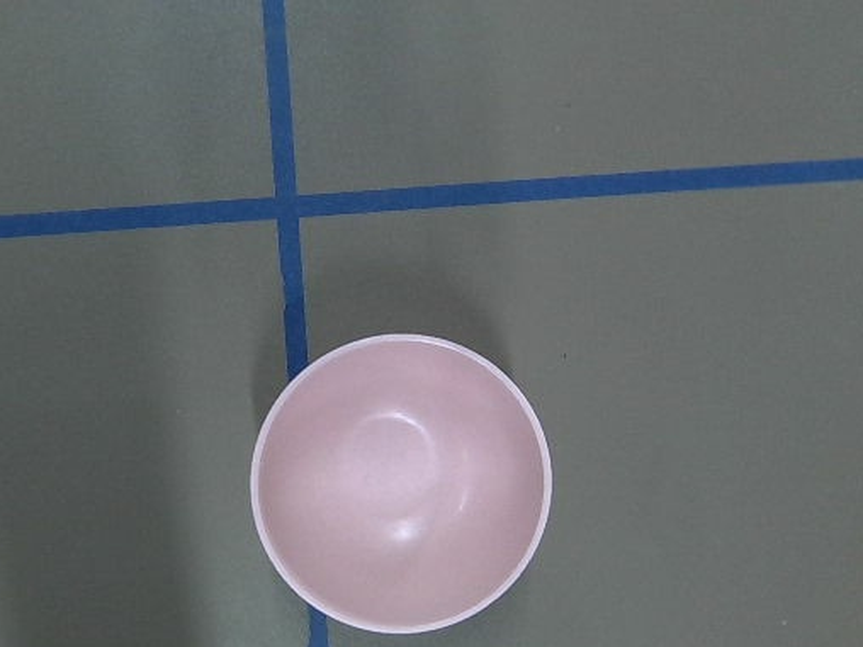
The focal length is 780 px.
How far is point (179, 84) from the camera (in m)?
0.362
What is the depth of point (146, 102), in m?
0.362
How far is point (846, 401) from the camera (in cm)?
38.1
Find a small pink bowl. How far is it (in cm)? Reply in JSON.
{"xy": [403, 474], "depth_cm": 36.8}
